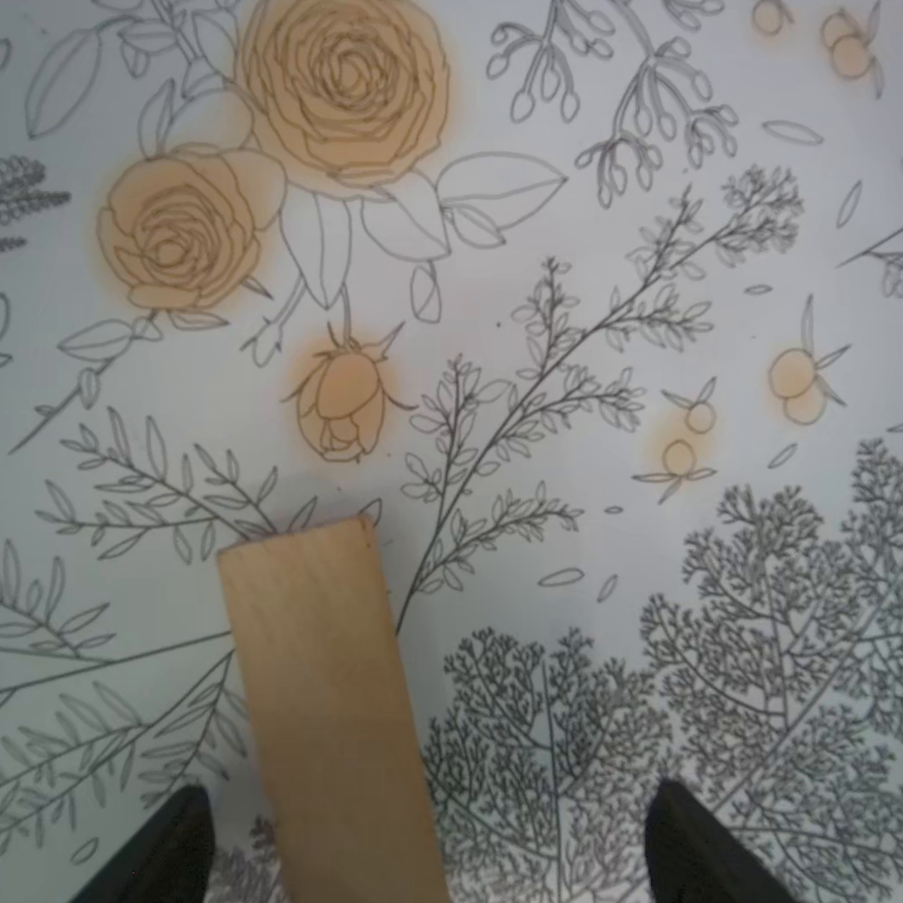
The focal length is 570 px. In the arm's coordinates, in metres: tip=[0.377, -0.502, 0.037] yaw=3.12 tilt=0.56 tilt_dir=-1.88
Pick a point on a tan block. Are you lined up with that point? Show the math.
Tan block: pixel (343, 749)
Spot straight below the gripper: (420, 810)
Error right in the picture ~ -0.012 m
Error up in the picture ~ 0.012 m
Picture right, in the arm's axes = (cos(yaw), sin(yaw)) = (cos(3.12), sin(3.12)) = (-1.000, 0.022)
Picture up, in the arm's axes = (-sin(yaw), cos(yaw)) = (-0.022, -1.000)
Move = error right * picture right + error up * picture up = -0.012 * (-1.000, 0.022) + 0.012 * (-0.022, -1.000) = (0.012, -0.012) m
New position = tip + move = (0.377, -0.502) + (0.012, -0.012) = (0.389, -0.514) m
Length of the move = sqrt(0.012**2 + (-0.012)**2) = 0.017 m
Lined up (within 0.02 m)? 0.017 < 0.02, so yes
